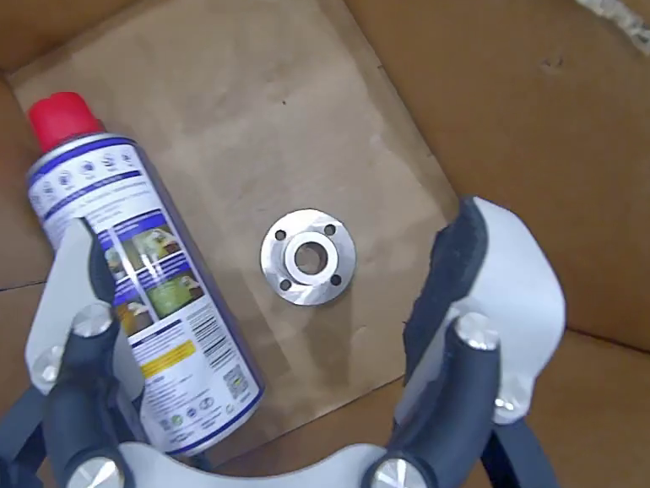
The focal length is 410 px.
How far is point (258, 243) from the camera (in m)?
0.247
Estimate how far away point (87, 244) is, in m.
0.105
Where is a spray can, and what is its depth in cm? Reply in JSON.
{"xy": [93, 179], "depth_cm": 19.0}
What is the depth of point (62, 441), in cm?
6.8
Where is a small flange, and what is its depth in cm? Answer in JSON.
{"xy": [307, 255], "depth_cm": 24.6}
